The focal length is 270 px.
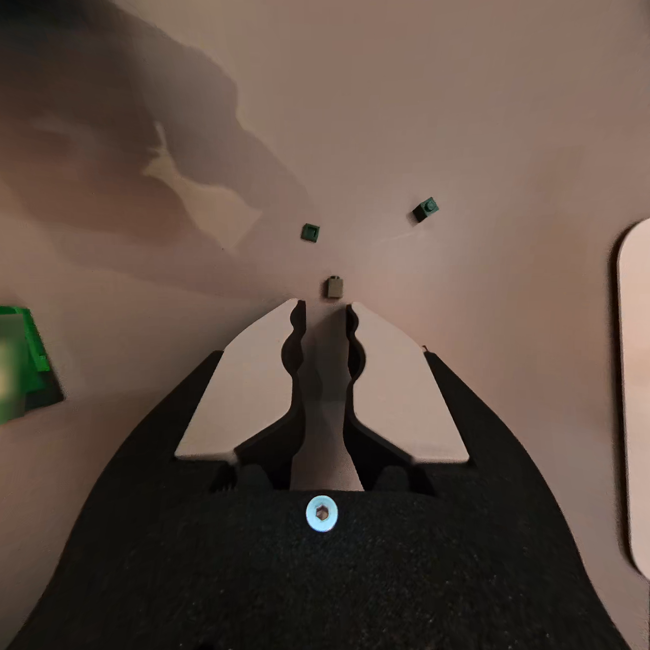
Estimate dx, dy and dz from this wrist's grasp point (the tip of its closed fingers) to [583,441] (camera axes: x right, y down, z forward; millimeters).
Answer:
(157, 81, 23)

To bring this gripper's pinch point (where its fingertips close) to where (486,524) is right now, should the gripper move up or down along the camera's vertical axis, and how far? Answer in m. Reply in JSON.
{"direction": "down", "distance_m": 0.047}

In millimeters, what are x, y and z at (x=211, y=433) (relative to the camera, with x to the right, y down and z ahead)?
(-28, 27, 67)

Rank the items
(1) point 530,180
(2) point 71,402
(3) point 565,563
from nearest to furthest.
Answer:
(3) point 565,563 → (2) point 71,402 → (1) point 530,180

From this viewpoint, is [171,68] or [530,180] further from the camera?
[530,180]

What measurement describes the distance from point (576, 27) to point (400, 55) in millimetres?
111

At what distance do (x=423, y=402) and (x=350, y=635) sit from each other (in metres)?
0.050

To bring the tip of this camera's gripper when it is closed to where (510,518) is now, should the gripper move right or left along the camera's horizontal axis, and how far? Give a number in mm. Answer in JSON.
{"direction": "right", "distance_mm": 35}

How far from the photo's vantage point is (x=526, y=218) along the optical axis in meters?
0.161

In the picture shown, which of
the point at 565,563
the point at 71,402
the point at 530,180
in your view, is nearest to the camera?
the point at 565,563

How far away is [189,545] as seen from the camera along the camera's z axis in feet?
0.149

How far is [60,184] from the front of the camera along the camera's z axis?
134mm

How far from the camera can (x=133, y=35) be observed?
136mm

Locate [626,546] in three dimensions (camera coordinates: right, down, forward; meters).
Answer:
(0.189, 0.138, 0.170)

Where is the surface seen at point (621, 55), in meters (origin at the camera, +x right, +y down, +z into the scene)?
(0.179, -0.163, 0.165)

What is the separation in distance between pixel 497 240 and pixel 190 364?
0.607 feet

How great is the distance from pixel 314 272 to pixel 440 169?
0.093 metres

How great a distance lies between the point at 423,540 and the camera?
4.6 centimetres

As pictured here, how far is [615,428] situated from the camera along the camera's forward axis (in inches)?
6.64

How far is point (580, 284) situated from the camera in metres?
0.165

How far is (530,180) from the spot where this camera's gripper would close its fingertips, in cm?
14.3

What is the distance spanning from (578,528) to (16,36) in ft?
1.321

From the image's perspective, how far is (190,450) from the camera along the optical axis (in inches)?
2.49

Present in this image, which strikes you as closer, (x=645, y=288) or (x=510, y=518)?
(x=510, y=518)

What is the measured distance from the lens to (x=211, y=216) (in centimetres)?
14.2

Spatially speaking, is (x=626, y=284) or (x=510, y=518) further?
(x=626, y=284)

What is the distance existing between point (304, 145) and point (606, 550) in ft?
0.989
